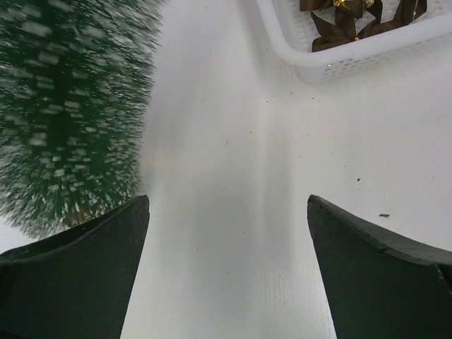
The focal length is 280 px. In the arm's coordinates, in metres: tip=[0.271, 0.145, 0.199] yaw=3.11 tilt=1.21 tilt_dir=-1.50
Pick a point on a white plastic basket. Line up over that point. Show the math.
White plastic basket: at (291, 28)
Going straight down, the gripper lands at: (271, 232)
Gap right in the image ≈ 0.045 m
Gap up in the image ≈ 0.268 m
Image right, in the arm's axes = (cos(yaw), sin(yaw)) = (cos(3.11), sin(3.11)) = (-1.000, 0.032)
Image up, in the arm's axes = (-sin(yaw), cos(yaw)) = (-0.032, -1.000)
Move = gap right × image right + gap up × image up = 0.045 × (-1.000, 0.032) + 0.268 × (-0.032, -1.000) = (-0.054, -0.267) m
New position = tip + move = (0.271, 0.145) + (-0.054, -0.267) = (0.217, -0.122) m
Distance to move = √((-0.054)² + (-0.267)²) = 0.272 m
Already lined up (within 0.02 m)? 0.272 ≥ 0.02, so no
